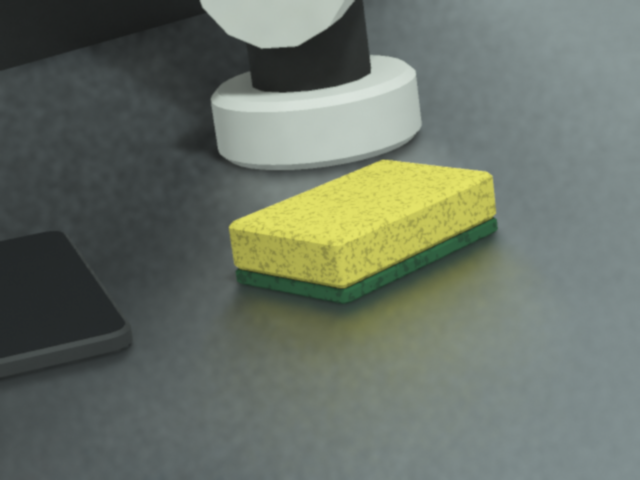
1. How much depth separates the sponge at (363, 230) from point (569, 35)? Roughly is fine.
Around 417 mm, I think.
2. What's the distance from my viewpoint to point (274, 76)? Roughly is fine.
873 mm.
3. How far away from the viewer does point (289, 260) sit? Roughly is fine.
It's about 679 mm away.
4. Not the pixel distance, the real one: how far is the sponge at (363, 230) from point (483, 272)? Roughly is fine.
approx 52 mm
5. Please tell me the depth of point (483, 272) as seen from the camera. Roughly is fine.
About 681 mm.
